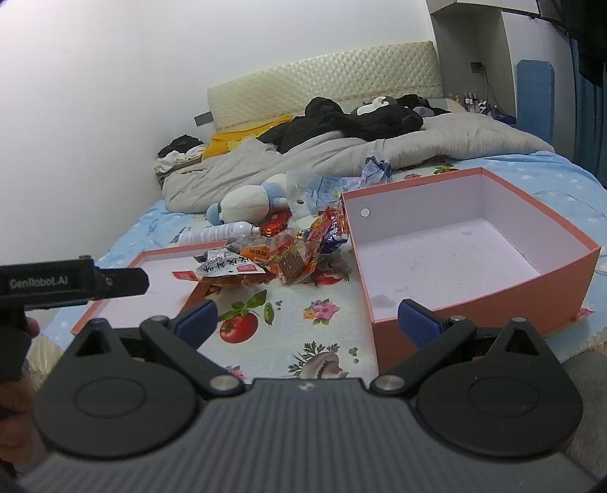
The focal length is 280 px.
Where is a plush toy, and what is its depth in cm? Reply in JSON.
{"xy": [249, 202], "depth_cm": 70.2}
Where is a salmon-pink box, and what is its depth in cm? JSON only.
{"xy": [466, 244], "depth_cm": 47.9}
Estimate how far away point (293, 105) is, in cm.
197.7
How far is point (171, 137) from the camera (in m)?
2.19
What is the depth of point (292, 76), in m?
1.89
